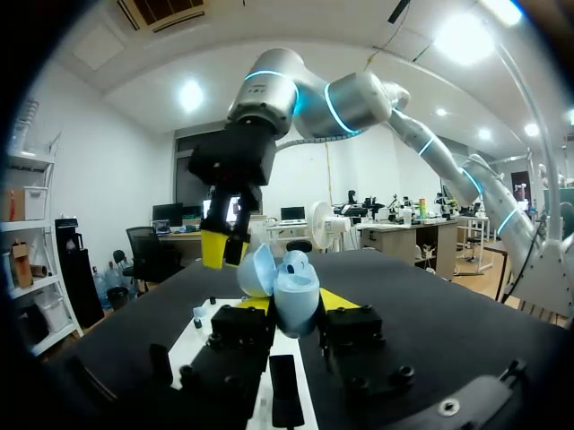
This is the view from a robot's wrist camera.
- hey which is further back, the pale blue case at pixel x=285, y=285 or the point at x=378, y=147
- the point at x=378, y=147
- The point at x=414, y=184 vs the point at x=406, y=86: is the first one farther from the camera? Answer yes or no.
- yes
- Is the distance from the camera to the point at x=352, y=235 smaller than the distance from the camera to the point at x=313, y=340? Answer yes or no.
- no
- Give the depth of the point at x=392, y=153 relative to the camera. Round it.
- 267 cm
- For this image, is the point at x=388, y=258 less than 100 cm away from the camera? Answer yes or no.
- yes
- how far is the point at x=414, y=184 from the pale blue case at pixel x=285, y=285 in real life
Round it.
- 338 cm
- How far is the point at x=378, y=147 away from the point at x=392, y=153? Round it.
- 28 cm
